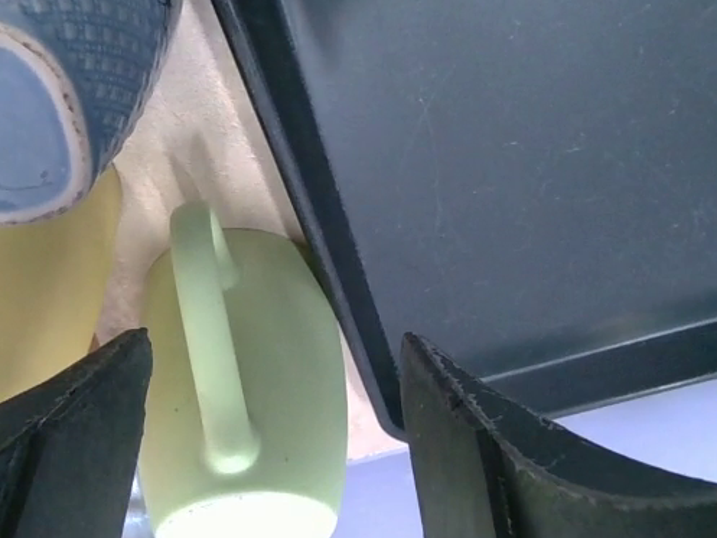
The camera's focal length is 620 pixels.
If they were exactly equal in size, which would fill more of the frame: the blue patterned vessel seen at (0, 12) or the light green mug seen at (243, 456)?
The blue patterned vessel.
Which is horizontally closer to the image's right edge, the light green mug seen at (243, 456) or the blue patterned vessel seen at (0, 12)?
The light green mug.
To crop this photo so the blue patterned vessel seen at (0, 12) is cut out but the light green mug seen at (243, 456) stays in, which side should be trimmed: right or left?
Left.
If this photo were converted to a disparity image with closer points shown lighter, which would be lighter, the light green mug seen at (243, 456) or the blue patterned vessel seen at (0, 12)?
The blue patterned vessel.
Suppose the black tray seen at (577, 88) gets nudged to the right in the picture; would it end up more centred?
No.
